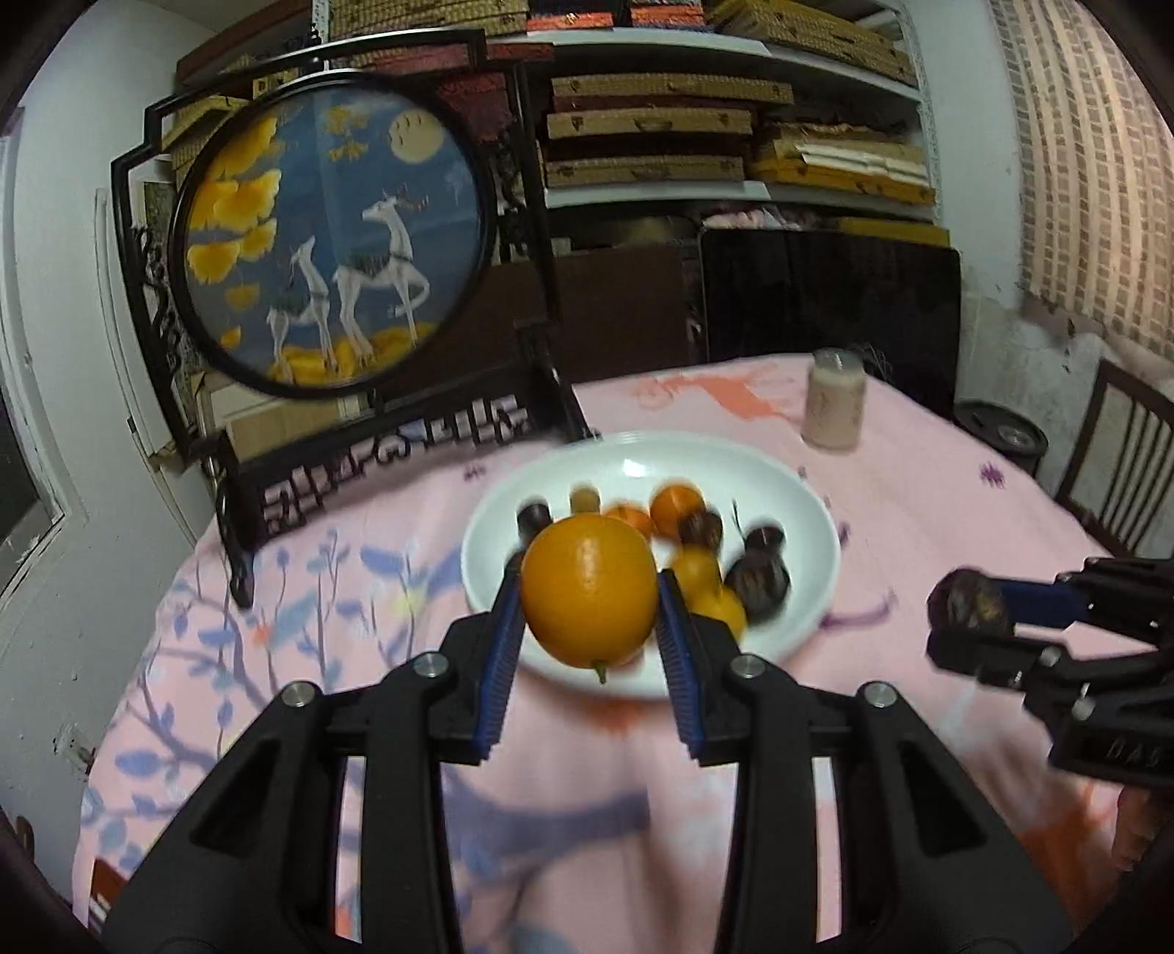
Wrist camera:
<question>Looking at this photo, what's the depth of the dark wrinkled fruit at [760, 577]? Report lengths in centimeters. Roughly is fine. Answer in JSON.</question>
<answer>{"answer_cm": 24}</answer>
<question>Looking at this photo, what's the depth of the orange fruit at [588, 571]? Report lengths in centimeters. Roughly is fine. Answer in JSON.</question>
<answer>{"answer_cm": 10}</answer>
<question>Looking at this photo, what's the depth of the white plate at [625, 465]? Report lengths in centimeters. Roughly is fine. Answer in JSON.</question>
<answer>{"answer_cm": 39}</answer>
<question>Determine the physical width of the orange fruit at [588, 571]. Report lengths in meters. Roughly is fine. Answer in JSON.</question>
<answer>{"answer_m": 0.03}</answer>
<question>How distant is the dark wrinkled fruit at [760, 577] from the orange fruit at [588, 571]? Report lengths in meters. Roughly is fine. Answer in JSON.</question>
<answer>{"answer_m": 0.18}</answer>
